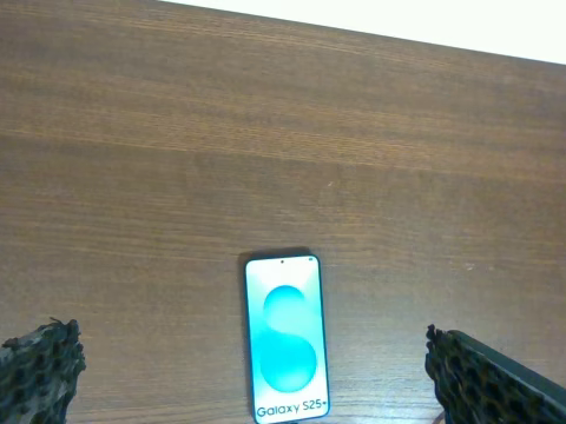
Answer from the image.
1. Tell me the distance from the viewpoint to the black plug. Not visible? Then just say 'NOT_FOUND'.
NOT_FOUND
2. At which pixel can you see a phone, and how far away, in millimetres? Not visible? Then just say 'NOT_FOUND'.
(x=285, y=339), 366 mm
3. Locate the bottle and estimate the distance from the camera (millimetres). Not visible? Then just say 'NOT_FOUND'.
NOT_FOUND
